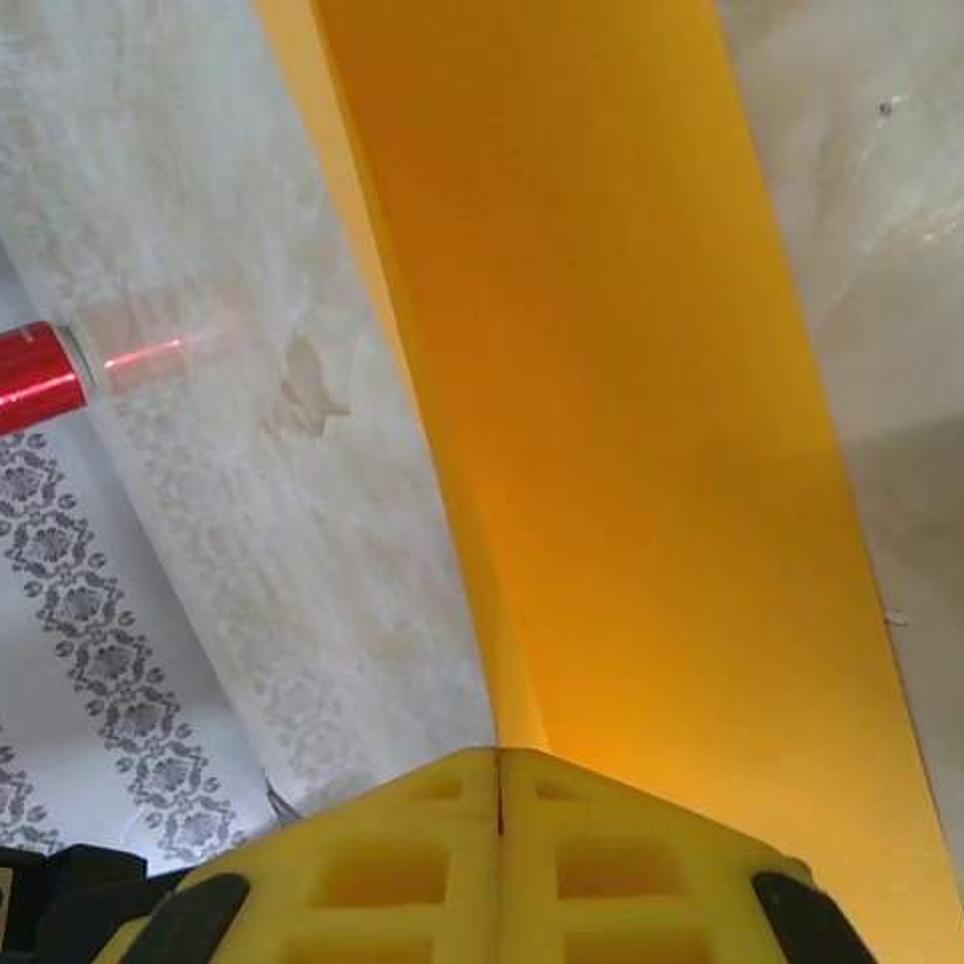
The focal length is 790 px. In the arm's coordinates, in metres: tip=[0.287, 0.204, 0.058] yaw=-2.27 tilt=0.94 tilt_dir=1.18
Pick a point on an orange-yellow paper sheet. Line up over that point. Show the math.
Orange-yellow paper sheet: at (541, 165)
Going straight down, the gripper lands at: (721, 627)
Offset right in the image ≈ -0.041 m
Offset up in the image ≈ 0.055 m
Image right, in the arm's axes = (cos(yaw), sin(yaw)) = (cos(-2.27), sin(-2.27)) = (-0.644, -0.765)
Image up, in the arm's axes = (-sin(yaw), cos(yaw)) = (0.765, -0.644)
Move = offset right · image right + offset up · image up = -0.041 · (-0.644, -0.765) + 0.055 · (0.765, -0.644) = (0.068, -0.004) m
Goal = tip + move = (0.287, 0.204) + (0.068, -0.004) = (0.355, 0.200) m
Length of the move = √(0.068² + (-0.004)²) = 0.068 m
Lined up to begin with (within 0.02 m)? 0.068 ≥ 0.02, so no
